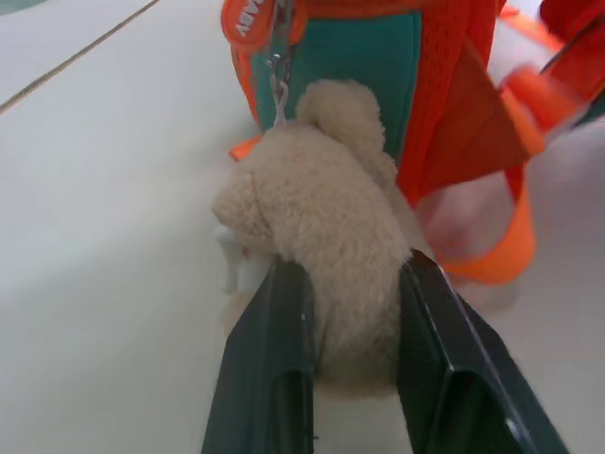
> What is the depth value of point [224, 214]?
~8.9 cm
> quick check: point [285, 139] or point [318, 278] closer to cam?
Point [318, 278]
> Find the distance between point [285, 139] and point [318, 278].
~3.9 cm
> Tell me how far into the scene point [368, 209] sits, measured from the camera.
~7.9 cm
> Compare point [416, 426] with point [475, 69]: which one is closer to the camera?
Point [416, 426]
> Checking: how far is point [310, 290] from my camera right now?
~7.1 cm
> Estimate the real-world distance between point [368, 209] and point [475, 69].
~7.4 cm
